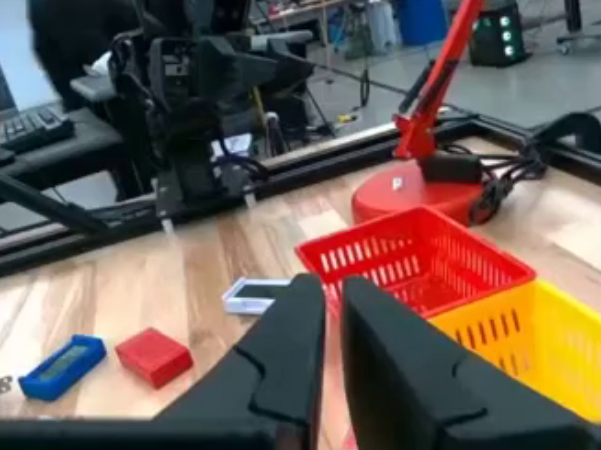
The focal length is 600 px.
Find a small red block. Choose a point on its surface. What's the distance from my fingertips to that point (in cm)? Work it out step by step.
Where the fingertips would meet: at (334, 299), depth ≈ 10.9 cm
Small red block: at (151, 353), depth ≈ 45.4 cm
Ahead = object depth − fingertip depth = 45.4 − 10.9 = 34.5 cm
Right of the fingertips ≈ -10.6 cm
Down from the fingertips ≈ 10.0 cm
Total distance = √(ahead² + right² + down²) = √(34.5² + (-10.6)² + 10.0²) = 37.5 cm
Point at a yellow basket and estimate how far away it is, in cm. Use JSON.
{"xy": [530, 329], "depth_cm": 34.0}
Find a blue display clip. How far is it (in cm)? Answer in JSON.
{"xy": [52, 377], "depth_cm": 45.6}
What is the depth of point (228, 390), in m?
0.06
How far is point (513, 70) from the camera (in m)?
4.70
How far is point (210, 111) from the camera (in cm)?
72.1
